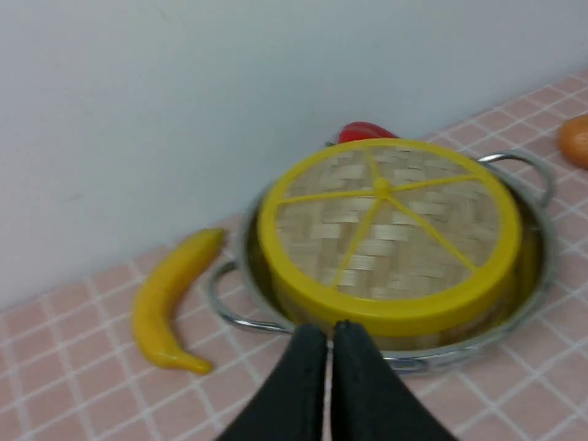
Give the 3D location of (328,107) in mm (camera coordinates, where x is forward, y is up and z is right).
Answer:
(647, 132, 41)

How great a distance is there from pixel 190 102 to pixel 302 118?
0.135 meters

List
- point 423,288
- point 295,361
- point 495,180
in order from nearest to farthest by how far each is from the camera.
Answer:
point 295,361 < point 423,288 < point 495,180

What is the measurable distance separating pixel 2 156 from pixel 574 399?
0.521 m

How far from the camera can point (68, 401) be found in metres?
0.489

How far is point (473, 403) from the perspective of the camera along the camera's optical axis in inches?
16.37

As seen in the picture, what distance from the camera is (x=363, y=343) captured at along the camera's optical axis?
0.103 m

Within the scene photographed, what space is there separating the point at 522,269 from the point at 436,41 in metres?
0.349

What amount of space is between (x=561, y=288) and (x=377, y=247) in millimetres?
196

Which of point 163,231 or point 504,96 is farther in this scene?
point 504,96

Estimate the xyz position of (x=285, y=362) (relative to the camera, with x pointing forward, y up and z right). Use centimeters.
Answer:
(9.6, -2.5, -0.1)

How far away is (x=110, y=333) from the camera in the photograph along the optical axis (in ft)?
1.768

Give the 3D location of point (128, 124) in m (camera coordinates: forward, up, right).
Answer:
(0.549, 0.094, -0.161)

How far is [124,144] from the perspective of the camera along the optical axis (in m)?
0.557

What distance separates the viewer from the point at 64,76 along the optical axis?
50.0 centimetres

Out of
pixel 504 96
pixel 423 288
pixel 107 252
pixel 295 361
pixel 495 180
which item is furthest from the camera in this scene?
pixel 504 96

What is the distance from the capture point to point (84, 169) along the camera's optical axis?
1.819ft

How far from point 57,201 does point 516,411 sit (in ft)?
1.498

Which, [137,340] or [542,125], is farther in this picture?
[542,125]

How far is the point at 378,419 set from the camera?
0.256ft

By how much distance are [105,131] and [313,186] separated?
21.6cm

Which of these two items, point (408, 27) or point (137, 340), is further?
point (408, 27)

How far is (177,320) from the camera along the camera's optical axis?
53.6cm
